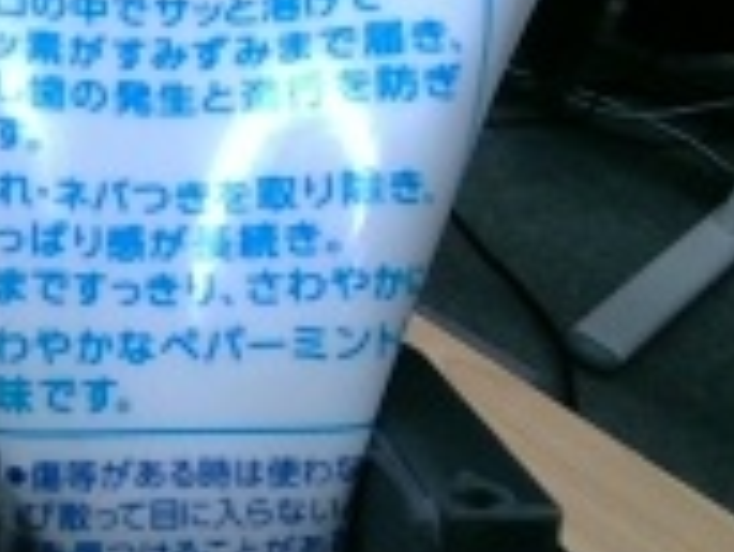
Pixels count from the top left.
camera range to the toothpaste tube located at <168, 174> (cm):
8
the toothpaste tube located at <168, 174>–the spot at <50, 549> distance (cm):
3
far object the spot at <40, 147> vs the spot at <570, 351>:
spot at <570, 351>
